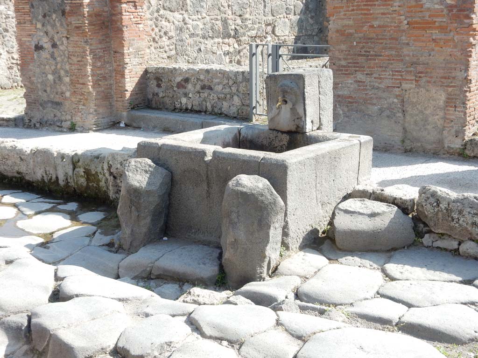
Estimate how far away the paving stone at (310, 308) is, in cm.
479.0
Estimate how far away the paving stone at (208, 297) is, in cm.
506.0
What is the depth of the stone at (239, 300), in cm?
497.0
